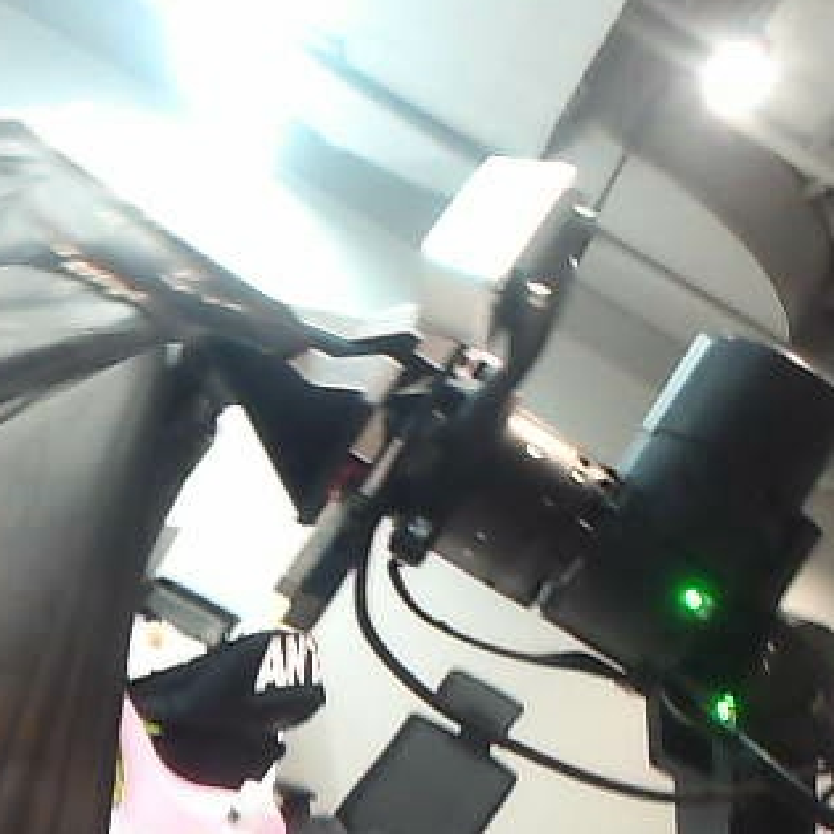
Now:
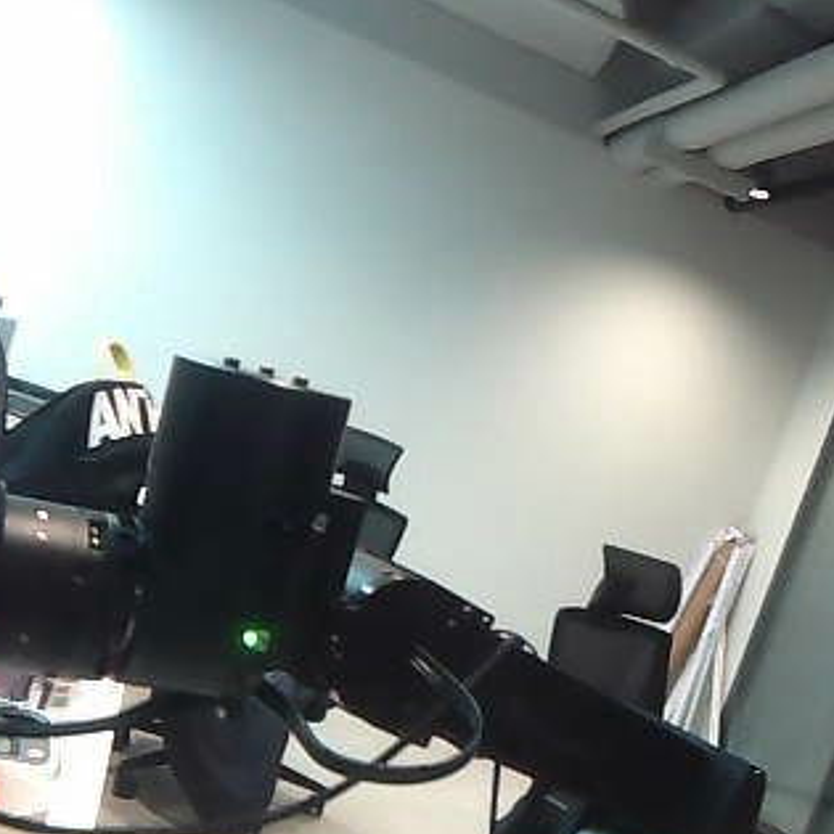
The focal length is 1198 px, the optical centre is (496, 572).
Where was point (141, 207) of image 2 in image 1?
hidden
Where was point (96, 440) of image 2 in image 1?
[264, 679]
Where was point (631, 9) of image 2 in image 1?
[796, 329]
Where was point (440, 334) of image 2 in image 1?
hidden
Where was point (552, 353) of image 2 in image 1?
hidden
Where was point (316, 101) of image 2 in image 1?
hidden
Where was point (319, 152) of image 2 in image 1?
hidden
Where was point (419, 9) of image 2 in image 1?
[600, 297]
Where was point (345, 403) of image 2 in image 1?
moved
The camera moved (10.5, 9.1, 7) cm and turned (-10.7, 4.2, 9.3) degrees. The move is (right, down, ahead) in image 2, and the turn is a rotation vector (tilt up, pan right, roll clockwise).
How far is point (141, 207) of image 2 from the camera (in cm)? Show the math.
Same point in image 1: hidden, so can't triangulate
Depth by eye ≈ 428.9 cm
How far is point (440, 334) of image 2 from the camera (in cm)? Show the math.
Same point in image 1: hidden, so can't triangulate
Depth by eye ≈ 469.4 cm
